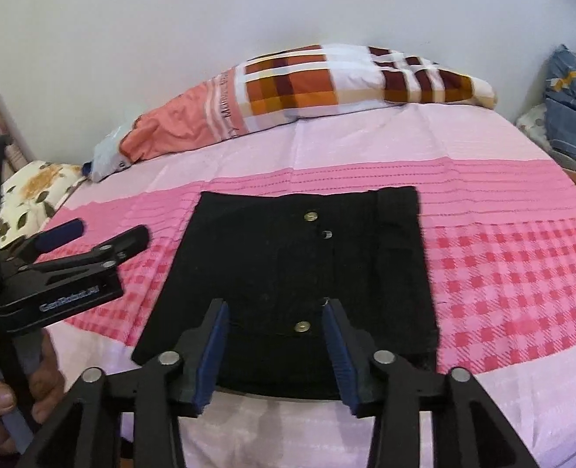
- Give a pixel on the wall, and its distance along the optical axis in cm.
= (233, 7), 41.4 cm
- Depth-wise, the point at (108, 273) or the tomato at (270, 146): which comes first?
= Not in frame.
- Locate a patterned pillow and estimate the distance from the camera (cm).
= (320, 81), 40.8 cm
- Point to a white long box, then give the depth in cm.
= Not in the image.
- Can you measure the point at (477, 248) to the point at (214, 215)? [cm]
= 28.5
